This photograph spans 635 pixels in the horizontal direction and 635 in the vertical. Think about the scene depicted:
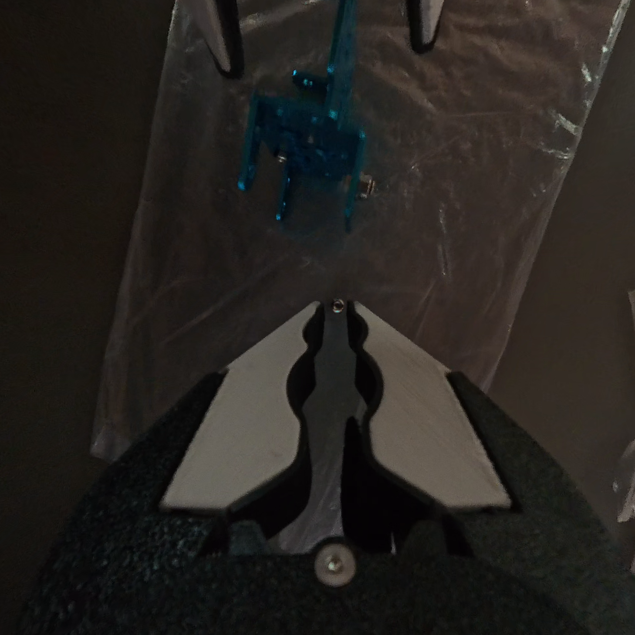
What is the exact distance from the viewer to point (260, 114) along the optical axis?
4.29 inches

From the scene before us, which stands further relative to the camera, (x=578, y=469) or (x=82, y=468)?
(x=82, y=468)

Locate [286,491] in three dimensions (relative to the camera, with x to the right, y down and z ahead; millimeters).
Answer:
(-6, 35, 68)

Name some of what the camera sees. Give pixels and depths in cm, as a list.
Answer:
- small silver screw (336, 305): 15.9 cm

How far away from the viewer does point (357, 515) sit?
0.160 m

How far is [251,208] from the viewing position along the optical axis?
0.162 metres

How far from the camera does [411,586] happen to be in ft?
0.151

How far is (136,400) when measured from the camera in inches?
6.87

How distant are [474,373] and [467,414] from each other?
82 millimetres

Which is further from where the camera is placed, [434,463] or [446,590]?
[434,463]

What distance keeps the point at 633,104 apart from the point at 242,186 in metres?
0.160

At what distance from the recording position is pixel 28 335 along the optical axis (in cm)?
18.0

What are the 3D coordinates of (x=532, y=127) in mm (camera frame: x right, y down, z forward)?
(89, -78, 145)

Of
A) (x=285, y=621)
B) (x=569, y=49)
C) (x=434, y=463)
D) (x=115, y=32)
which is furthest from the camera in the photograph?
(x=115, y=32)

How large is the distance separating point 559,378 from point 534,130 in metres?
0.106

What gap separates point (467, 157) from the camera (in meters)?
0.149

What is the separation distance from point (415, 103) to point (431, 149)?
0.065ft

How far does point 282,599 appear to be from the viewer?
4.6 cm
